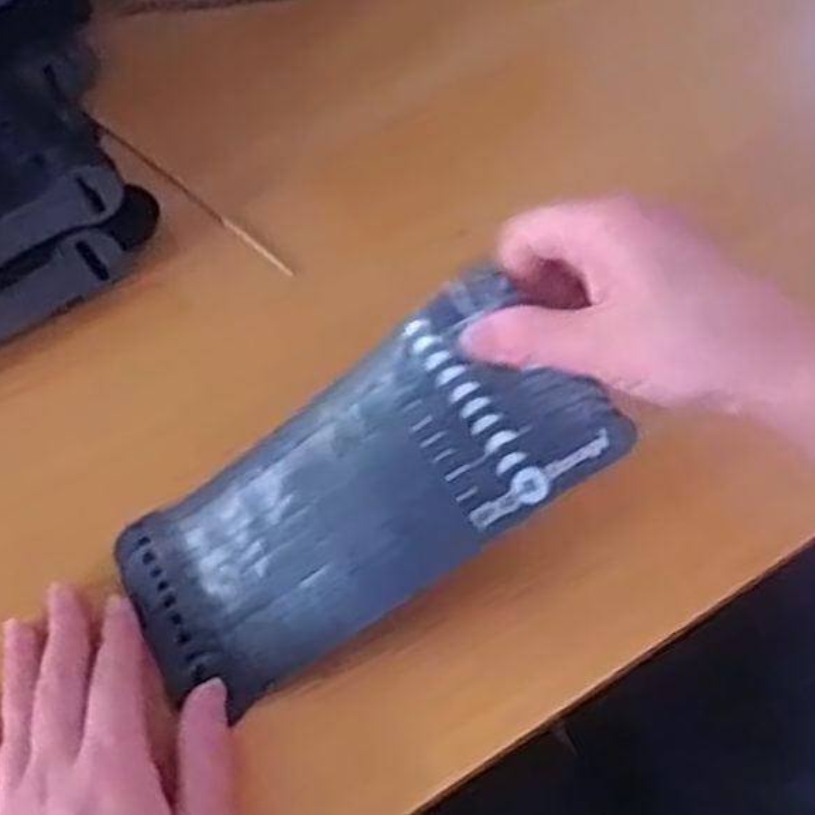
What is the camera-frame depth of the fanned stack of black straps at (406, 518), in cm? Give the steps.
Edges: (160, 675), (596, 380)
Actual size across the line of sight ≈ 19.6 cm
Size in the image = √((596 − 160)² + (675 − 380)²) = 526 px
Focal length ≈ 1110 px
Distance from the camera = focal length × actual size ÷ size in the image = 1110 × 19.6 ÷ 526 = 41.4 cm
